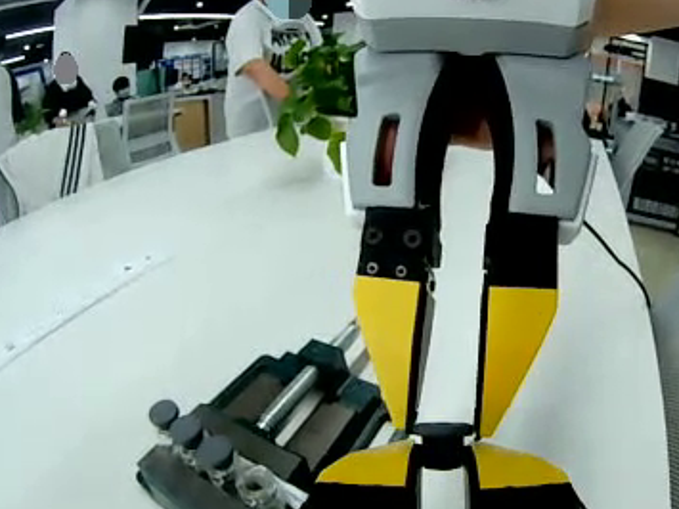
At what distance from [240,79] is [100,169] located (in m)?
0.731

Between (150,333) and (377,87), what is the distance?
340mm

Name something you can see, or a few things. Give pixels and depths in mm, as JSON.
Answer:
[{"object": "vise", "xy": [295, 397], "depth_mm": 242}]

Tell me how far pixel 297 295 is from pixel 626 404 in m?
0.330

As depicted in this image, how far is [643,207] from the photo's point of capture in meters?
2.408

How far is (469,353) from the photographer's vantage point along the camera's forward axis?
0.326 meters

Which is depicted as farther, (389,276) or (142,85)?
(142,85)

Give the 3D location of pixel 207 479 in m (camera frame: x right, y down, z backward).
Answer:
(-0.075, 0.113, -0.181)

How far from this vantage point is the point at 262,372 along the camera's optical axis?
12.19 inches

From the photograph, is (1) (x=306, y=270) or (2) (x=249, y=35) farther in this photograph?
(2) (x=249, y=35)

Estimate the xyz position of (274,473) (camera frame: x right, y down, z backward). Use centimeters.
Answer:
(-3.8, 11.0, -18.5)

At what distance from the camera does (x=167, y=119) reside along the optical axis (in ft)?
8.951

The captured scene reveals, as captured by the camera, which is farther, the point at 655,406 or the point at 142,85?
the point at 142,85

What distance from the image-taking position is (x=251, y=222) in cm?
61.6

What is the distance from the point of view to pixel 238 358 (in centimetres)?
33.5

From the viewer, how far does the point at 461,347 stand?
335 millimetres

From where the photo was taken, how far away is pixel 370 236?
0.430 ft

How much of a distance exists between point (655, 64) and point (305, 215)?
6771mm
